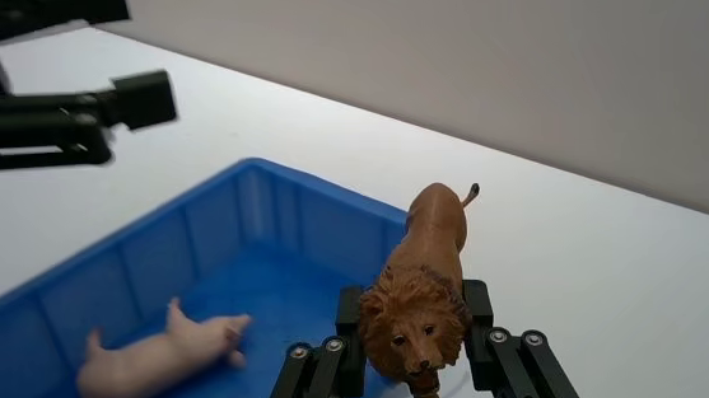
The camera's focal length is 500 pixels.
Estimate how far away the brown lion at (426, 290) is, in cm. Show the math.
Physical size ≈ 2.7 cm
Edge pixels: (380, 274), (465, 304)
Size in the image = sqrt((465 - 380)^2 + (304 - 274)^2) = 90 px
Depth = focal length * physical size / size in the image = 500 * 2.7 / 90 = 15.0 cm
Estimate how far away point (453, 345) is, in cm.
14.1
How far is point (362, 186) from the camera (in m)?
0.48
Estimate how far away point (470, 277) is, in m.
0.38
